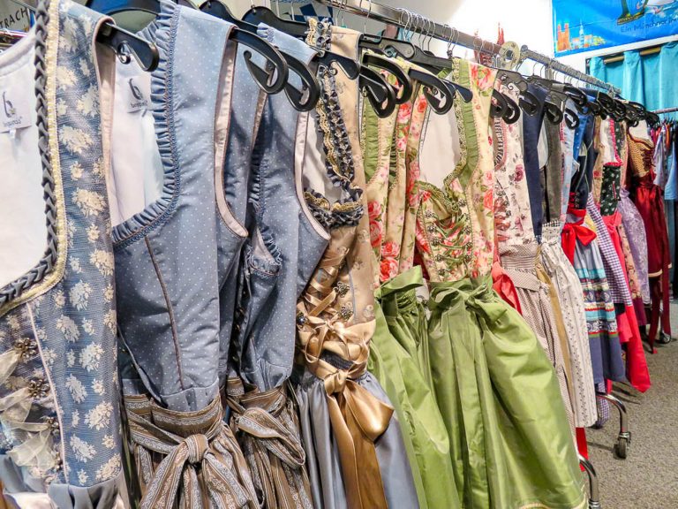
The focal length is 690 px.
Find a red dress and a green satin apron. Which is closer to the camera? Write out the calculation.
Red dress: pixel (653, 229), depth ≈ 302.5 cm
Green satin apron: pixel (412, 387), depth ≈ 123.1 cm
Depths: 123.1 < 302.5
Closer: green satin apron
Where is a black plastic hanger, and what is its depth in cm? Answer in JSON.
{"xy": [270, 55], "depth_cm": 90.1}
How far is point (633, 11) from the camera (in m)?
4.22
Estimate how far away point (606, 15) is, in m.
4.30
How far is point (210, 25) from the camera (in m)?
0.90
